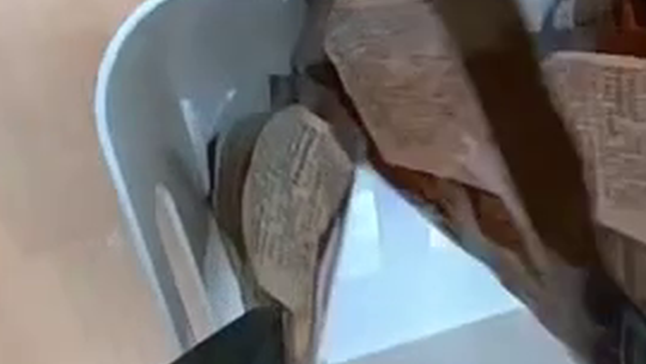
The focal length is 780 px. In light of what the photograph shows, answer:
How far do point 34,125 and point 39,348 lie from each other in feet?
0.22

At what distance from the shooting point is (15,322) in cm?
23.1

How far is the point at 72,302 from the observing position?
0.761 ft

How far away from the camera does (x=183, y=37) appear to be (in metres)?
0.20

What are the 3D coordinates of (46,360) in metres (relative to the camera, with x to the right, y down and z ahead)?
(-0.083, 0.054, 0.237)

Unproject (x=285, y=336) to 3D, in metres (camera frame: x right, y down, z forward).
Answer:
(-0.005, 0.020, 0.101)

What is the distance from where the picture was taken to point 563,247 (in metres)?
0.13

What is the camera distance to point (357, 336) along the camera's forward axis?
0.24 metres

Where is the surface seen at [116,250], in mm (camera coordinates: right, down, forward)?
(-60, 20, 229)

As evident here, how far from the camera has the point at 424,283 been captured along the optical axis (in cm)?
24.3

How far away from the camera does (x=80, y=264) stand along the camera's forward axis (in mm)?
229

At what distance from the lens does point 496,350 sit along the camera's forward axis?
0.768 ft

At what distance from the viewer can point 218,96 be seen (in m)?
0.21

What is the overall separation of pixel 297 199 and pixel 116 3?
0.10 meters
